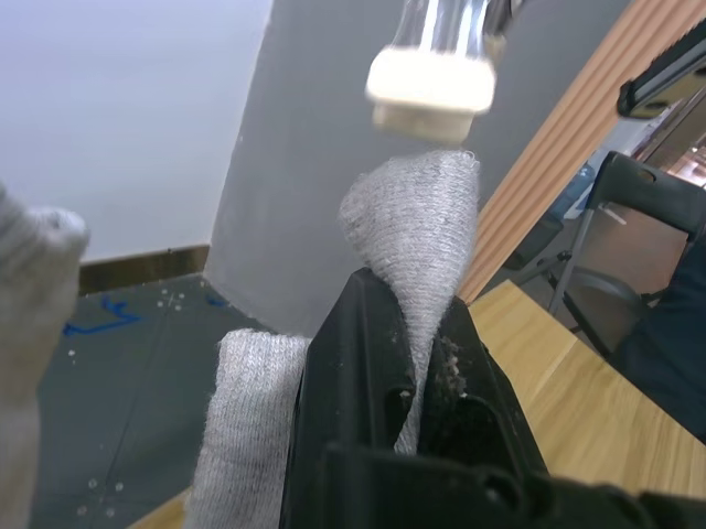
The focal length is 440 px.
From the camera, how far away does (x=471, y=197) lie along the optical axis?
8.8cm

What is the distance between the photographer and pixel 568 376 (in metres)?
0.368

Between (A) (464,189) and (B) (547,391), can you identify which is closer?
(A) (464,189)

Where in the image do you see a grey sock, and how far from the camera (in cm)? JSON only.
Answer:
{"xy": [414, 233], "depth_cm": 8.0}

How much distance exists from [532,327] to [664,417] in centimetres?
12.4

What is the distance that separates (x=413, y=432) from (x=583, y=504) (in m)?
0.025

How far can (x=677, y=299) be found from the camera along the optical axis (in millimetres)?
828

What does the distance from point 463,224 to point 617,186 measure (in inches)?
45.05

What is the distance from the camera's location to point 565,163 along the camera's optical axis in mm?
361

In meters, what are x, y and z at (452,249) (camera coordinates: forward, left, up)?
(0.079, -0.018, 0.003)

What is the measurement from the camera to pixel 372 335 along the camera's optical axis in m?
0.065

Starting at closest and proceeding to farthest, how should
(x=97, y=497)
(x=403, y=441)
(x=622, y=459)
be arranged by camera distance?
1. (x=403, y=441)
2. (x=622, y=459)
3. (x=97, y=497)

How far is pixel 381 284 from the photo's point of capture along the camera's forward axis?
77mm

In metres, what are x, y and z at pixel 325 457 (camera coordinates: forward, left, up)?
(0.052, 0.003, -0.024)

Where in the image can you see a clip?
(432,83)

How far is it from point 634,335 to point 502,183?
629 mm

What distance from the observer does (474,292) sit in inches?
17.80

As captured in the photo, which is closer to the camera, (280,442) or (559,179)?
(280,442)

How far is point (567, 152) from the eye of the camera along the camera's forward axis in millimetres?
357
